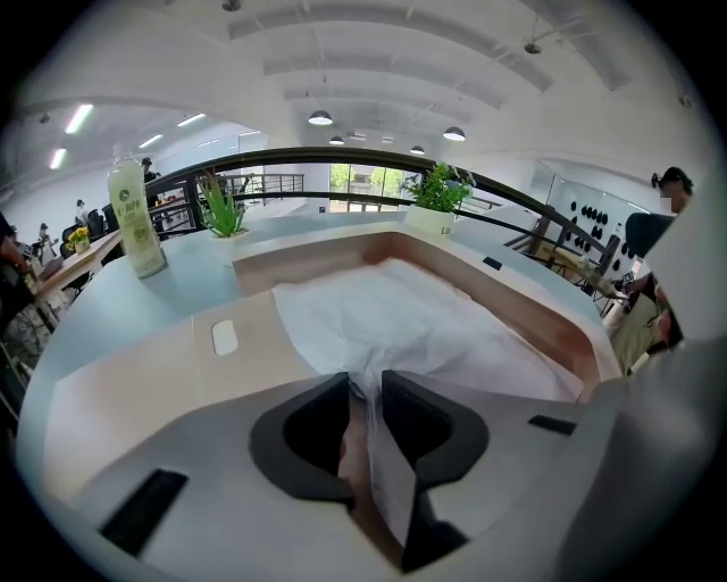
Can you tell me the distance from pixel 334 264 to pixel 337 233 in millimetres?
37

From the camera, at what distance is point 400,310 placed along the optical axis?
0.135 meters

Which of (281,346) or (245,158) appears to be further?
(245,158)

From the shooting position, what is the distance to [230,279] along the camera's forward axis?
0.598ft

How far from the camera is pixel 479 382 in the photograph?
0.100 meters

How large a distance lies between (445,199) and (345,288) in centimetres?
32.8

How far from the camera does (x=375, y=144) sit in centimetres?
490.9

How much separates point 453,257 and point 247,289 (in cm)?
21.6

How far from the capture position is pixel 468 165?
406.2 cm

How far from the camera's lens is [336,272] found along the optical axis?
208 mm

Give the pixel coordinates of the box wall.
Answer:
[544, 330]

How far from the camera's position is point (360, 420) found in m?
0.091

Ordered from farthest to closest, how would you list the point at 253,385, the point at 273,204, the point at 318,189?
the point at 318,189 > the point at 273,204 > the point at 253,385

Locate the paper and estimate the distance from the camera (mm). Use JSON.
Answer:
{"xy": [397, 319], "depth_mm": 130}

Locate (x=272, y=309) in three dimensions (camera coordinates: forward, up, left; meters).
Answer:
(0.150, -0.016, 0.088)

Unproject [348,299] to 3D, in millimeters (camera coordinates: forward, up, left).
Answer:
(139, -5, 14)

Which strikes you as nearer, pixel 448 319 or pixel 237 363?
pixel 237 363

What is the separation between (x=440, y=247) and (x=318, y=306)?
142 mm

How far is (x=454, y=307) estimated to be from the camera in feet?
0.446
